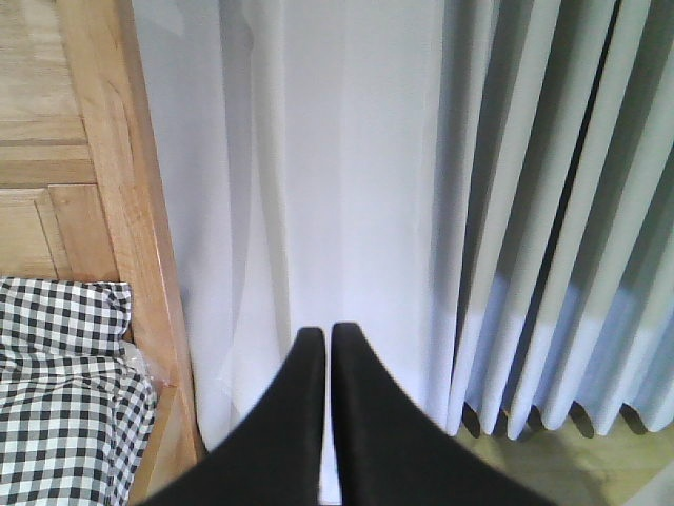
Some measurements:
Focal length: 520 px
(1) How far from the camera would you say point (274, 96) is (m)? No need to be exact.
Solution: Roughly 0.68 meters
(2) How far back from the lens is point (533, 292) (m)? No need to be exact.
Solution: Roughly 1.04 meters
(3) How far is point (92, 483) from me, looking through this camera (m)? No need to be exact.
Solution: Roughly 0.55 meters
